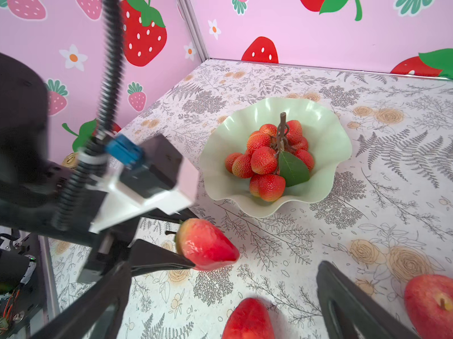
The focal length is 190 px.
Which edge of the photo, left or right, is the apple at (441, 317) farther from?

Left

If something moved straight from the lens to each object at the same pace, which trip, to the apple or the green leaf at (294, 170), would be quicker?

The apple

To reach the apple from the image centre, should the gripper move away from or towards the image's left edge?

Away from

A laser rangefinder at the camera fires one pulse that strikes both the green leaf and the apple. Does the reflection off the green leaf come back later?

Yes

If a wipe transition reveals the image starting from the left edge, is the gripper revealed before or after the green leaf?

Before

